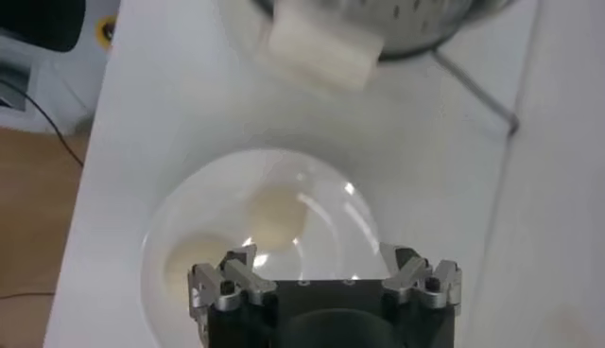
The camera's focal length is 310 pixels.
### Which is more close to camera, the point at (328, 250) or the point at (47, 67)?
The point at (328, 250)

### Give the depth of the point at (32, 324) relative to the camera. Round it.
Approx. 40 inches

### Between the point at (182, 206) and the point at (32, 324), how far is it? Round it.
Approx. 43 inches

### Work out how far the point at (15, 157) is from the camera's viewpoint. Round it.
Approx. 39 inches

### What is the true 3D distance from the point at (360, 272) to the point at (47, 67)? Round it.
Approx. 36 inches

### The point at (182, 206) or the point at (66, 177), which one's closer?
The point at (182, 206)

